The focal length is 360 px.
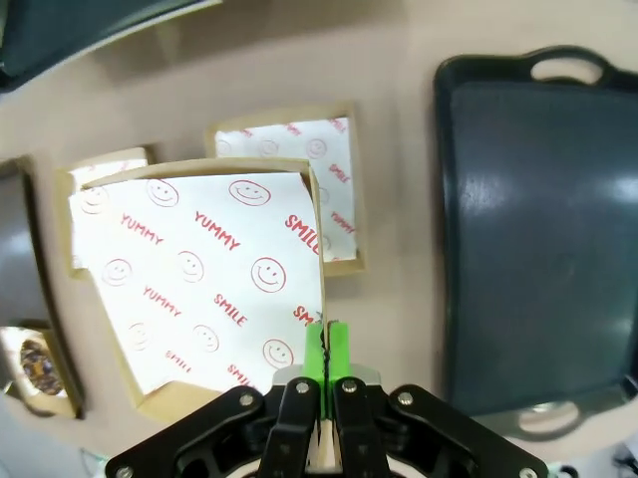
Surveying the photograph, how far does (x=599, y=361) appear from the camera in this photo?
1.055ft

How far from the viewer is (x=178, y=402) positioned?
182 mm

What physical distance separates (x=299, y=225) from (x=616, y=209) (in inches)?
13.63

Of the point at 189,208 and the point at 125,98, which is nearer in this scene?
the point at 189,208

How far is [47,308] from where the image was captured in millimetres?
391

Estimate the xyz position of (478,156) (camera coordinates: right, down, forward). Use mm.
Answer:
(141, -80, 295)

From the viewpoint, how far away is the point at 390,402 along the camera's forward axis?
9.4 cm

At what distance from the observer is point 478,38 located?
0.275m

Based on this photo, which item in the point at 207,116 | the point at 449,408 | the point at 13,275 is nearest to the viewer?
the point at 449,408

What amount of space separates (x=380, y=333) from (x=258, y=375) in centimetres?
20.3

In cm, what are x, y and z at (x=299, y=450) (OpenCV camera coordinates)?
(-0.5, 4.8, 7.6)

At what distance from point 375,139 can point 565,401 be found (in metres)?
0.377

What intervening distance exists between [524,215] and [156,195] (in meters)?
0.304

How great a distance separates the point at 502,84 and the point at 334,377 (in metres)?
0.300

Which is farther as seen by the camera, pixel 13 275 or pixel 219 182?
pixel 13 275

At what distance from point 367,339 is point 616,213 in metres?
0.298

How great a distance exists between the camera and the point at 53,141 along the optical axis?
0.352m

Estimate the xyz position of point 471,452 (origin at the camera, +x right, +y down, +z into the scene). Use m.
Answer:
(0.036, 0.050, 0.072)

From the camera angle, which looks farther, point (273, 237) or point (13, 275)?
point (13, 275)

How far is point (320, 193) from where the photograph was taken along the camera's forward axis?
0.324m

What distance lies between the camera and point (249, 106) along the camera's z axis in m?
0.317

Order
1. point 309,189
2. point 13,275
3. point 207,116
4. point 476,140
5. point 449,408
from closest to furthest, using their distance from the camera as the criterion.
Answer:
1. point 449,408
2. point 309,189
3. point 476,140
4. point 207,116
5. point 13,275

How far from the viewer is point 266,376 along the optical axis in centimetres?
17.0
